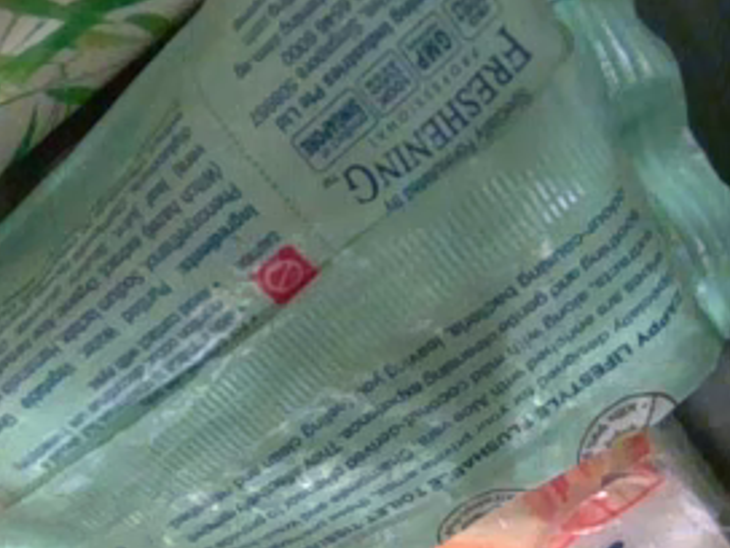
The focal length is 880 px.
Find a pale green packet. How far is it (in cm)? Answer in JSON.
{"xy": [371, 269], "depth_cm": 8.6}
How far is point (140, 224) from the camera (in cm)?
9.0
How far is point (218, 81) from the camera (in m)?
0.085
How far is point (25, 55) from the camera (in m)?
0.093
